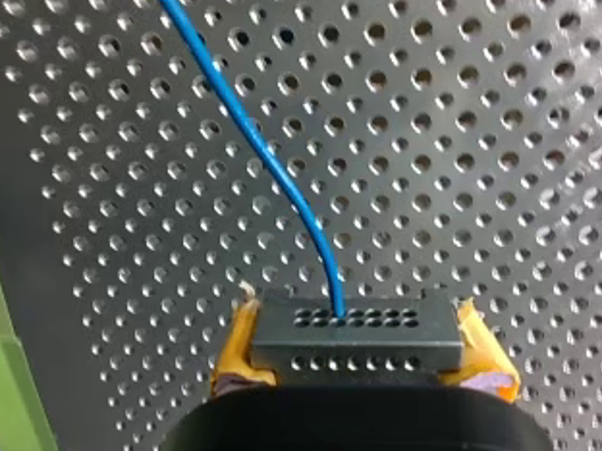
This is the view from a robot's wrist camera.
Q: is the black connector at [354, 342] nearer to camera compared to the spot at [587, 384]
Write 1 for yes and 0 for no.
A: 1
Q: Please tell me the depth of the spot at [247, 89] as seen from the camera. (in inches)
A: Depth: 10.9 in.
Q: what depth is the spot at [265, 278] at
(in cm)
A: 31.5 cm.
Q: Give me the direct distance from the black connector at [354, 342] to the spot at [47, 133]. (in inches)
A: Looks like 9.5 in.
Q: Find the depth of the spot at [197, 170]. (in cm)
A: I'd estimate 29.3 cm.
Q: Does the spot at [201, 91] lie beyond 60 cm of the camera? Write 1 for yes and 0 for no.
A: 0
